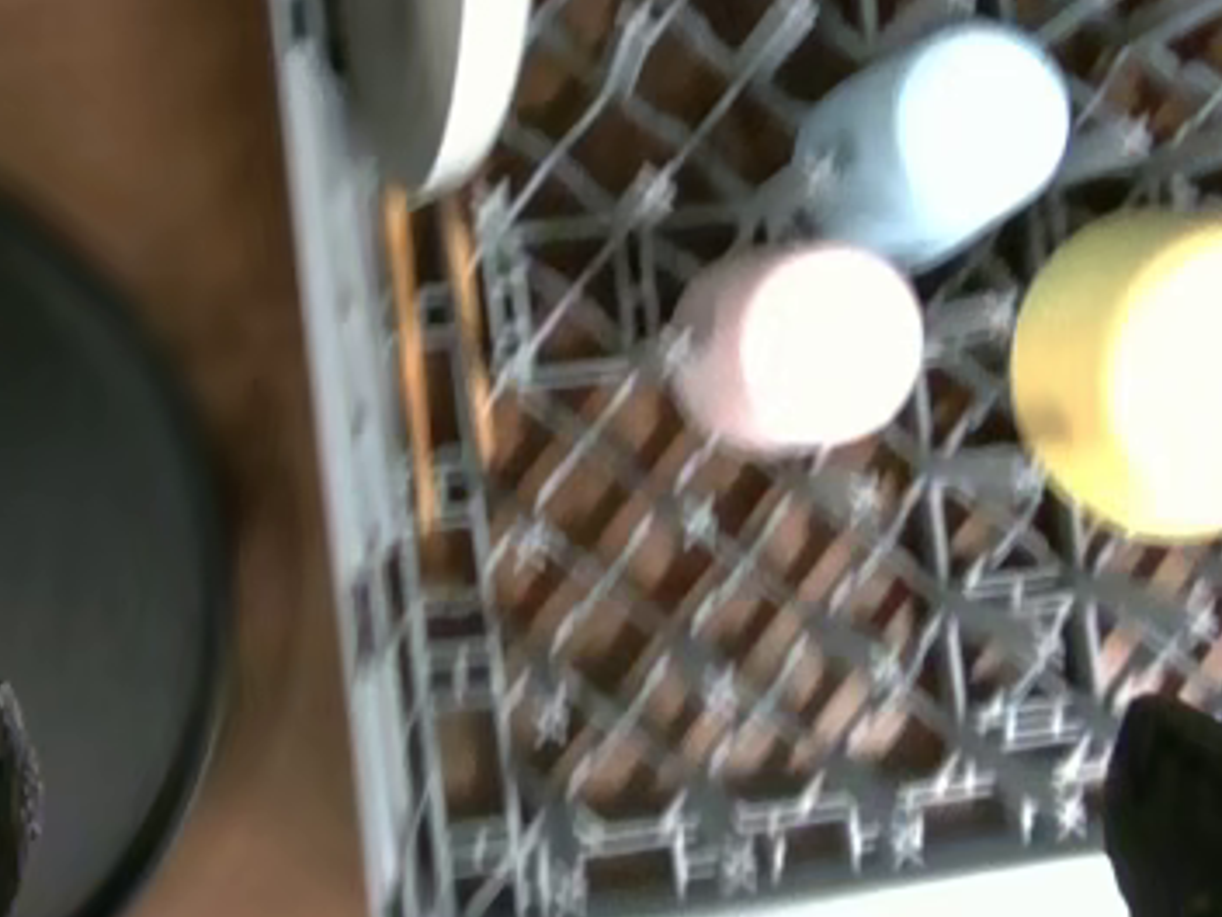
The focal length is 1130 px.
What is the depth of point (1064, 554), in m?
0.439
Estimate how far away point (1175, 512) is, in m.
0.370
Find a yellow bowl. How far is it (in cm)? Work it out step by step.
Pixel: (1202, 352)
Edge pixels: (1199, 217), (1199, 536)
Span in the image = 536 − 217 = 319 px
Actual span ≈ 10.6 cm
Distance from the camera = focal length × actual span / span in the image = 1130 × 10.6 / 319 = 37.5 cm
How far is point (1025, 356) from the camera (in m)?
0.399
